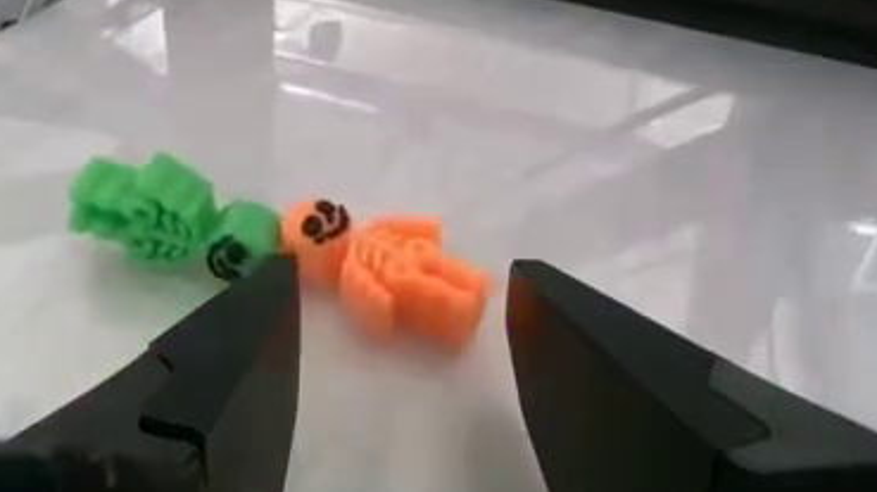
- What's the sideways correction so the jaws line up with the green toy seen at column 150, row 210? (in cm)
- left 4.0 cm
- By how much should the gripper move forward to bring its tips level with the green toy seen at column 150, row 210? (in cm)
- about 1.8 cm
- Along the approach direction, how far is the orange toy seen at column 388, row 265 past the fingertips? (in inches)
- about 0.4 in
